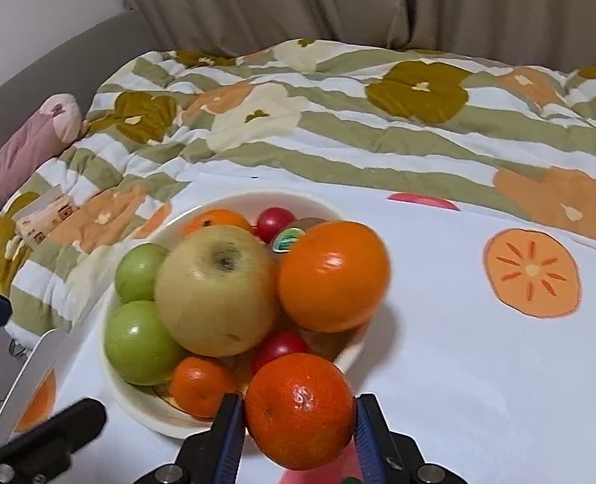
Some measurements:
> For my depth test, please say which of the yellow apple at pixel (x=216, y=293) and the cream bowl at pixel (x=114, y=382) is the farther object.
The cream bowl.
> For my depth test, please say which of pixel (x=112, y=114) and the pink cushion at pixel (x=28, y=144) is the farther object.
Pixel (x=112, y=114).
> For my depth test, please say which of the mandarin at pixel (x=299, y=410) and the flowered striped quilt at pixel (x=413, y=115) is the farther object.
The flowered striped quilt.
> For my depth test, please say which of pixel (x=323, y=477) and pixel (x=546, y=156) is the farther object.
Pixel (x=546, y=156).
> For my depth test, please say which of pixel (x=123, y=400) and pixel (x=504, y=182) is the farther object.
Pixel (x=504, y=182).
